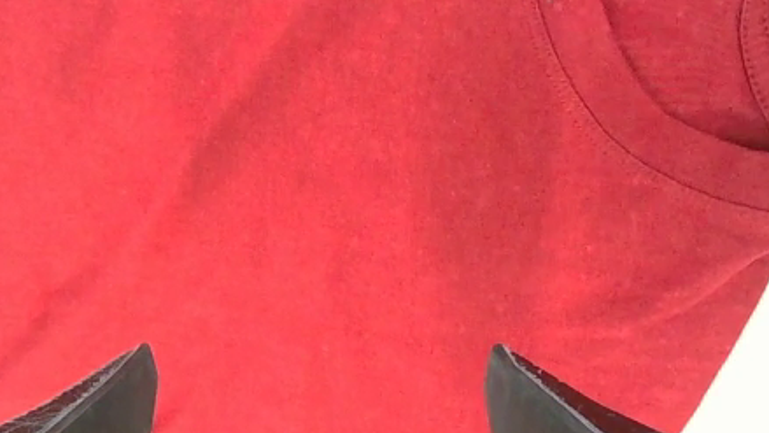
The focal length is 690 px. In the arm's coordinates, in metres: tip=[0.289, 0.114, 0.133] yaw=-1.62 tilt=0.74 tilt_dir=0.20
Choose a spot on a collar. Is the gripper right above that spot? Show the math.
Collar: pixel (629, 106)
Going straight down, the gripper lands at: (389, 277)
Error right in the picture ~ 0.083 m
Error up in the picture ~ 0.062 m
Picture right, in the arm's axes = (cos(yaw), sin(yaw)) = (cos(-1.62), sin(-1.62)) = (-0.049, -0.999)
Picture up, in the arm's axes = (-sin(yaw), cos(yaw)) = (0.999, -0.049)
Move = error right * picture right + error up * picture up = 0.083 * (-0.049, -0.999) + 0.062 * (0.999, -0.049) = (0.058, -0.086) m
New position = tip + move = (0.289, 0.114) + (0.058, -0.086) = (0.347, 0.028) m
Distance to move = sqrt(0.058**2 + (-0.086)**2) = 0.104 m
Lined up (within 0.02 m)? 0.104 >= 0.02, so no
